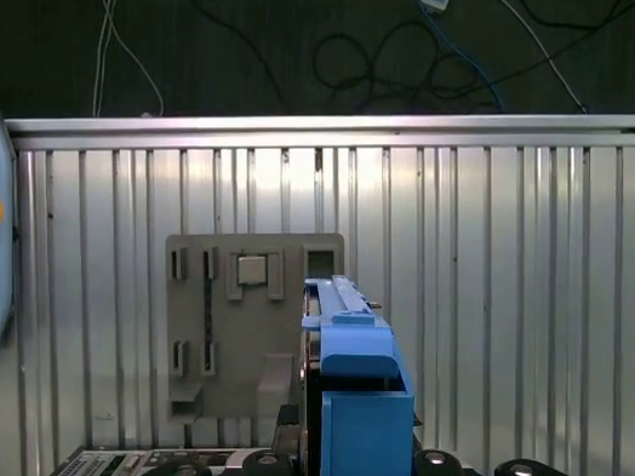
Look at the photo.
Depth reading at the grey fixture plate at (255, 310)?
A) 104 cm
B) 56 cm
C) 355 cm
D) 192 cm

B) 56 cm

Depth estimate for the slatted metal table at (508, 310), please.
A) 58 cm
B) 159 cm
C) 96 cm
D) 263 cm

A) 58 cm

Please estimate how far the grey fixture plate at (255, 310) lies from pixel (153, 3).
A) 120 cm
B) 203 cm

A) 120 cm

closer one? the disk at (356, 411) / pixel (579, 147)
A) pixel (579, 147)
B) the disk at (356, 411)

B) the disk at (356, 411)

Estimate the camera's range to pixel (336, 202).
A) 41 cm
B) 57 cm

B) 57 cm

